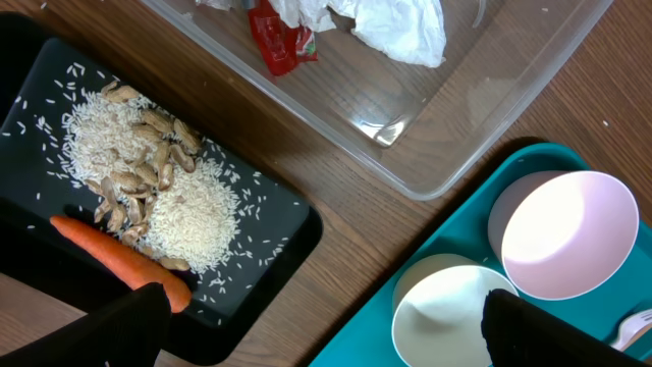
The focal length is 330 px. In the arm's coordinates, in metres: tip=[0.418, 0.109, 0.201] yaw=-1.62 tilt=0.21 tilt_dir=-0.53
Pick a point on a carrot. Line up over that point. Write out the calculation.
Carrot: at (137, 270)
Where the gripper would land: (304, 158)
Gap right in the image: about -0.147 m
Gap up in the image: about -0.095 m
Image right, in the arm's axes = (cos(yaw), sin(yaw)) = (cos(-1.62), sin(-1.62)) = (-0.049, -0.999)
Image up, in the arm's axes = (-sin(yaw), cos(yaw)) = (0.999, -0.049)
Move = gap right * image right + gap up * image up = -0.147 * (-0.049, -0.999) + (-0.095) * (0.999, -0.049) = (-0.088, 0.152) m
Goal = tip + move = (0.418, 0.109) + (-0.088, 0.152) = (0.330, 0.261) m
Length of the move = sqrt((-0.088)^2 + 0.152^2) = 0.176 m
Lined up already (within 0.02 m)? 0.176 >= 0.02, so no
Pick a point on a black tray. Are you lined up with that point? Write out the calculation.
Black tray: at (44, 260)
Where the gripper would land: (304, 158)
Gap right in the image: about -0.225 m
Gap up in the image: about -0.085 m
Image right, in the arm's axes = (cos(yaw), sin(yaw)) = (cos(-1.62), sin(-1.62)) = (-0.049, -0.999)
Image up, in the arm's axes = (-sin(yaw), cos(yaw)) = (0.999, -0.049)
Move = gap right * image right + gap up * image up = -0.225 * (-0.049, -0.999) + (-0.085) * (0.999, -0.049) = (-0.074, 0.229) m
Goal = tip + move = (0.418, 0.109) + (-0.074, 0.229) = (0.344, 0.338) m
Length of the move = sqrt((-0.074)^2 + 0.229^2) = 0.241 m
Lined up (within 0.02 m)? 0.241 >= 0.02, so no
